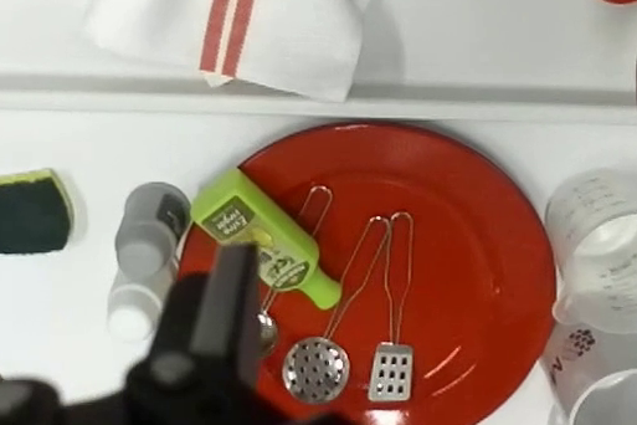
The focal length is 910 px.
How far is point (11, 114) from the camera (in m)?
0.590
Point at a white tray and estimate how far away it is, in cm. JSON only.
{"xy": [57, 98], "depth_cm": 57.0}
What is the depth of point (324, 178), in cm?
58.4
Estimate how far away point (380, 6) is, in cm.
55.8
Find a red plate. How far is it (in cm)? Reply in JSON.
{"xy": [467, 260], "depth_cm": 60.1}
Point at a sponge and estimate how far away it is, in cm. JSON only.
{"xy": [19, 213], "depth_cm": 60.9}
